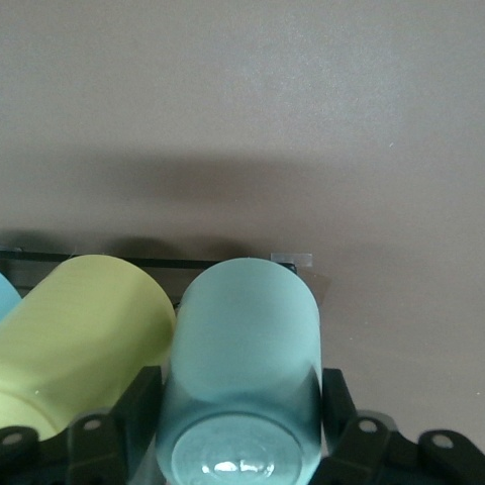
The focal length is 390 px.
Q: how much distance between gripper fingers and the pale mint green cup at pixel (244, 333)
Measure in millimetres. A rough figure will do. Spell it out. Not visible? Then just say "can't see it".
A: thirty-three millimetres
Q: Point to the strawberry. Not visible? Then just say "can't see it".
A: can't see it
